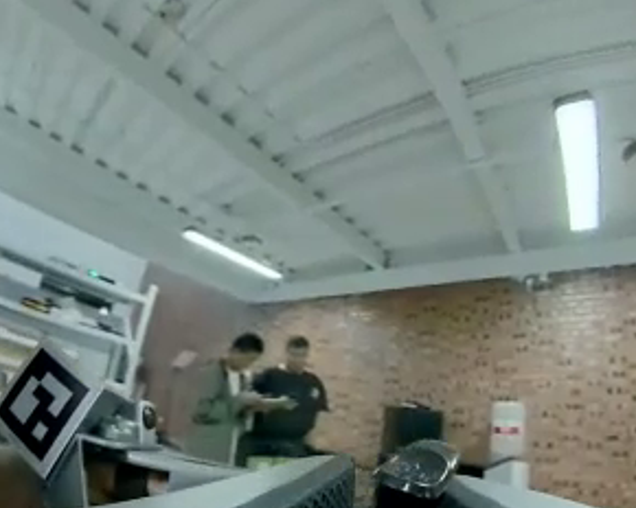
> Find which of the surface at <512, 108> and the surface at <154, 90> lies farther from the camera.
The surface at <154, 90>
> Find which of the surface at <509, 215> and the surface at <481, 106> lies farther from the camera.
The surface at <509, 215>
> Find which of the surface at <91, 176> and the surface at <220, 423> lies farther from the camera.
The surface at <91, 176>
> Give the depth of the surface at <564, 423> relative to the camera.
228 cm
